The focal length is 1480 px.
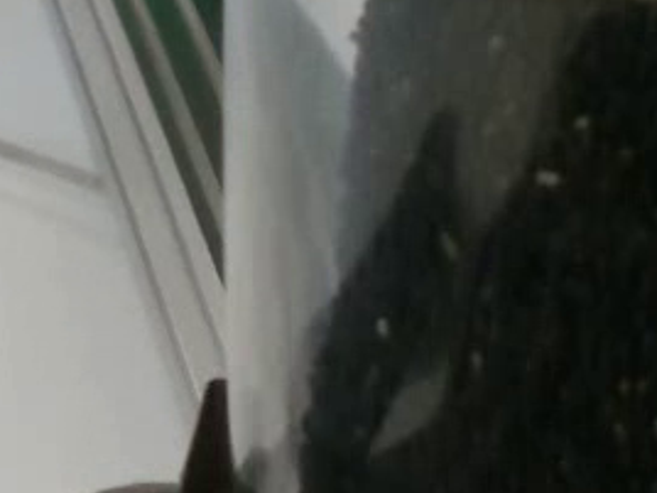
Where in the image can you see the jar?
[567, 214]

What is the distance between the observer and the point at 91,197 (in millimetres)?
735

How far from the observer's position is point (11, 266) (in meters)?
0.691

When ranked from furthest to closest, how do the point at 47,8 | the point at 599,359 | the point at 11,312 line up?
the point at 47,8 → the point at 11,312 → the point at 599,359

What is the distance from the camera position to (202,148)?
68.4cm

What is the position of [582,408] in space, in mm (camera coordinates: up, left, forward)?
(-13, -20, 124)

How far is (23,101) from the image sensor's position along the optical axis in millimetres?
762

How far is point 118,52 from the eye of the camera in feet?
2.368

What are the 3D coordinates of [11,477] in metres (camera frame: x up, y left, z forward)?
(-0.097, 0.133, 0.618)

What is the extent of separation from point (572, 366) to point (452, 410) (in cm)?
1.1

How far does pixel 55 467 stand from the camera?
0.631 m

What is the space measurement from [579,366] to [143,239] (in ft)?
1.886

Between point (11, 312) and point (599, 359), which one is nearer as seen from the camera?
point (599, 359)

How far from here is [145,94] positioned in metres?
0.697

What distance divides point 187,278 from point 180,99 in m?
0.100

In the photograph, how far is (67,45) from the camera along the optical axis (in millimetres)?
779

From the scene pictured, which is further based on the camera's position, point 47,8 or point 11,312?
point 47,8
